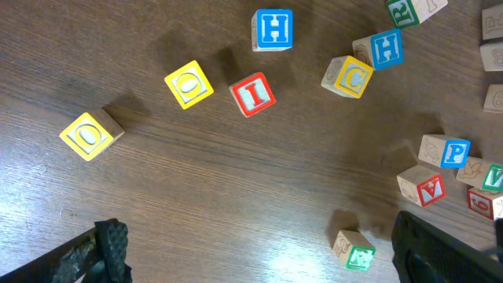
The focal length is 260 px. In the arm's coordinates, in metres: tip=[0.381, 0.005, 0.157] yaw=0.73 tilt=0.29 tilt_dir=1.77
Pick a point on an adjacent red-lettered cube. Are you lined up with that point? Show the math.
Adjacent red-lettered cube: pixel (250, 90)
Spot straight below the gripper: (225, 141)
Error right in the picture: about 0.020 m
Error up in the picture: about 0.051 m
Picture right, in the arm's axes = (cos(yaw), sin(yaw)) = (cos(0.73), sin(0.73)) = (0.745, 0.667)
Picture up, in the arm's axes = (-sin(yaw), cos(yaw)) = (-0.667, 0.745)
Move = error right * picture right + error up * picture up = 0.020 * (0.745, 0.667) + 0.051 * (-0.667, 0.745) = (-0.019, 0.051) m
New position = tip + move = (0.381, 0.005) + (-0.019, 0.051) = (0.362, 0.056) m
Distance to move = sqrt((-0.019)^2 + 0.051^2) = 0.054 m
Lined up (within 0.02 m)? 0.054 >= 0.02, so no
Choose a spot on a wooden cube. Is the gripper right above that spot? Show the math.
Wooden cube: pixel (93, 132)
Spot straight below the gripper: (225, 141)
Error right in the picture: about -0.110 m
Error up in the picture: about 0.017 m
Picture right, in the arm's axes = (cos(yaw), sin(yaw)) = (cos(0.73), sin(0.73)) = (0.745, 0.667)
Picture up, in the arm's axes = (-sin(yaw), cos(yaw)) = (-0.667, 0.745)
Move = error right * picture right + error up * picture up = -0.110 * (0.745, 0.667) + 0.017 * (-0.667, 0.745) = (-0.093, -0.061) m
New position = tip + move = (0.381, 0.005) + (-0.093, -0.061) = (0.288, -0.056) m
Distance to move = sqrt((-0.093)^2 + (-0.061)^2) = 0.111 m
Lined up (within 0.02 m)? 0.111 >= 0.02, so no
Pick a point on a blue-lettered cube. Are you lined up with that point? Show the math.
Blue-lettered cube: pixel (378, 49)
Spot straight below the gripper: (225, 141)
Error right in the picture: about 0.137 m
Error up in the picture: about 0.089 m
Picture right, in the arm's axes = (cos(yaw), sin(yaw)) = (cos(0.73), sin(0.73)) = (0.745, 0.667)
Picture up, in the arm's axes = (-sin(yaw), cos(yaw)) = (-0.667, 0.745)
Move = error right * picture right + error up * picture up = 0.137 * (0.745, 0.667) + 0.089 * (-0.667, 0.745) = (0.043, 0.158) m
New position = tip + move = (0.381, 0.005) + (0.043, 0.158) = (0.424, 0.163) m
Distance to move = sqrt(0.043^2 + 0.158^2) = 0.164 m
Lined up (within 0.02 m)? 0.164 >= 0.02, so no
